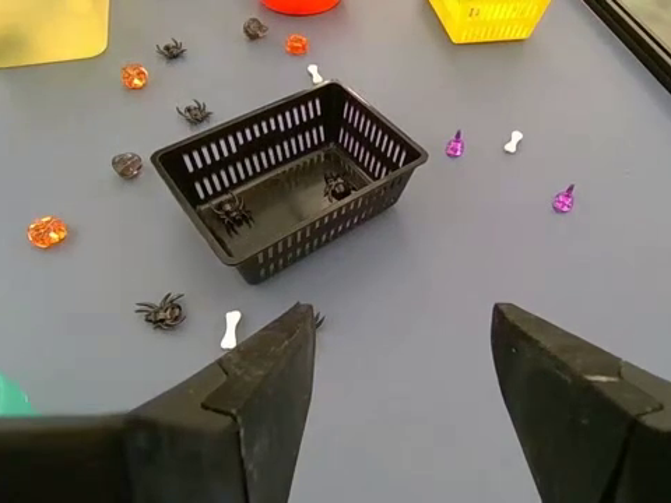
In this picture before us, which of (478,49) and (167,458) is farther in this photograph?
(478,49)

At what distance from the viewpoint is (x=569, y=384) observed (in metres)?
0.072

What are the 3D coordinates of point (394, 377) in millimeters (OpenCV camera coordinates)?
(36, 76, 273)

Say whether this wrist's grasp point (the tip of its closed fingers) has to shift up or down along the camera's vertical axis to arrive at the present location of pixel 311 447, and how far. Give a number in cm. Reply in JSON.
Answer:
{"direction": "down", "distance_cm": 8.9}

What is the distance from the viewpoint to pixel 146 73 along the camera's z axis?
1.449 ft

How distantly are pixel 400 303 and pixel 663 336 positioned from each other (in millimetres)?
173

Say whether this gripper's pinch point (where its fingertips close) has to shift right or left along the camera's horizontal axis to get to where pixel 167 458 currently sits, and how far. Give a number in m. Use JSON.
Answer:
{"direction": "left", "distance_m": 0.032}

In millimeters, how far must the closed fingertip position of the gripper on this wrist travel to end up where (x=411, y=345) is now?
184

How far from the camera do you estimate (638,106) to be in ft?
1.391

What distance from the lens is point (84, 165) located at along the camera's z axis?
1.249 ft

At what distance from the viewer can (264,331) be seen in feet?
0.290

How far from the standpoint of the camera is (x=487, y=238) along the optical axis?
1.095 ft

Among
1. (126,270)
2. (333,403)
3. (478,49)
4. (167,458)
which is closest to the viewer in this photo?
(167,458)

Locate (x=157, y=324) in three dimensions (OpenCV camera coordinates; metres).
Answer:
(-0.112, 0.046, 0.295)

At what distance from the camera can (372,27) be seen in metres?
0.510

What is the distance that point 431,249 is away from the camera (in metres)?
0.328

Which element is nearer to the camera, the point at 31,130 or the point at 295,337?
the point at 295,337

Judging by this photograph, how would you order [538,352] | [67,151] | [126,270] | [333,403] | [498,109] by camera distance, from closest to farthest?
[538,352]
[333,403]
[126,270]
[67,151]
[498,109]

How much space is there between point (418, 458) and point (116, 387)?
17.7cm

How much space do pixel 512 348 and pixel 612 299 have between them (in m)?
0.259

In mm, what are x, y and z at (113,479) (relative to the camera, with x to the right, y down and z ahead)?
(-18, 18, 38)

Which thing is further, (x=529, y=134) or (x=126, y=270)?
(x=529, y=134)

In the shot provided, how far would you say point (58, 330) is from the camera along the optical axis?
294 millimetres

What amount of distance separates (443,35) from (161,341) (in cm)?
42.9

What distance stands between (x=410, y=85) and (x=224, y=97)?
17.8 centimetres

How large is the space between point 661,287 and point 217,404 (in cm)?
34.6

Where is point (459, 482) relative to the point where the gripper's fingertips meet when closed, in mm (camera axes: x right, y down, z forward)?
(49, 104, 130)
